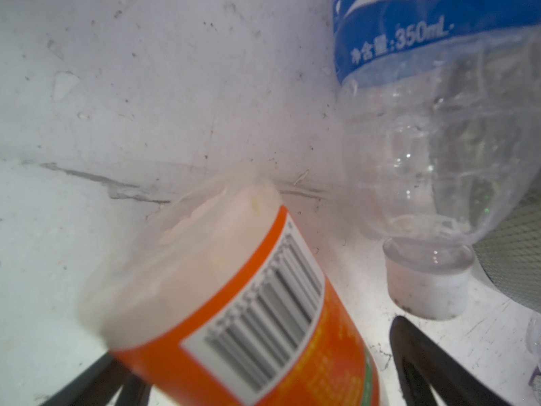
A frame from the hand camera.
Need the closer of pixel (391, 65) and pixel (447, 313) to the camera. pixel (391, 65)
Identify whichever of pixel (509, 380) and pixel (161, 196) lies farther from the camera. pixel (509, 380)
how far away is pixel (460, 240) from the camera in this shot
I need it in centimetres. about 8.1 centimeters
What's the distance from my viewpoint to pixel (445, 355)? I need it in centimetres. about 7.0 centimeters
